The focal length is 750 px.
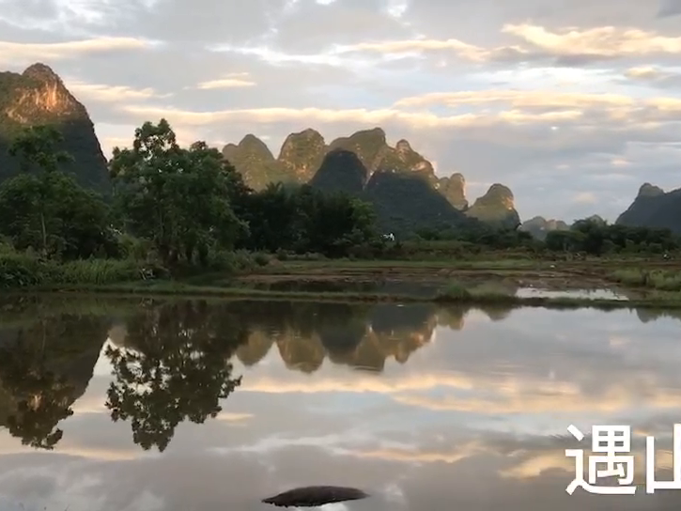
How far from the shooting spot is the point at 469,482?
5.37m

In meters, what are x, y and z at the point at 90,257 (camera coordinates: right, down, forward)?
(-7.77, 0.07, 22.83)

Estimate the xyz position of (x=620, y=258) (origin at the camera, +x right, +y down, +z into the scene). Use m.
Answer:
(13.57, 0.16, 37.17)

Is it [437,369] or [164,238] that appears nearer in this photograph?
[437,369]

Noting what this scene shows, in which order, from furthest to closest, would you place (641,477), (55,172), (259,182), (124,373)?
(259,182), (55,172), (124,373), (641,477)

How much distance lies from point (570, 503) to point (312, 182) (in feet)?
243

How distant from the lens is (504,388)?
340 inches

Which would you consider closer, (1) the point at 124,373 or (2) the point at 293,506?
(2) the point at 293,506

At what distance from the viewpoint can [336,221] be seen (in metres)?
38.5

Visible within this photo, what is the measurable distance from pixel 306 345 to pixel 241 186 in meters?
28.1

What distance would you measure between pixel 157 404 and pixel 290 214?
3145 centimetres

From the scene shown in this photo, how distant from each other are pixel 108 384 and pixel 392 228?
2206 inches

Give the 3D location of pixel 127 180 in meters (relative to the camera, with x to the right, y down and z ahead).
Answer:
(-6.76, -2.37, 23.33)

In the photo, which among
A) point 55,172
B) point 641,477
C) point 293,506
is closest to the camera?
point 293,506

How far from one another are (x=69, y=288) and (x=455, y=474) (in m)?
16.3

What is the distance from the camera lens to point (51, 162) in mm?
22058

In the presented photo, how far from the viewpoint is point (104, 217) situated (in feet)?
80.6

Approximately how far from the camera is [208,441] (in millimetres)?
6324

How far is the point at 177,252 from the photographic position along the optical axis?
78.4 feet

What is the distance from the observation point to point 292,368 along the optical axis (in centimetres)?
989

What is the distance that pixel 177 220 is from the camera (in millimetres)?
23101

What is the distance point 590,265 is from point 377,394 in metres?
26.6
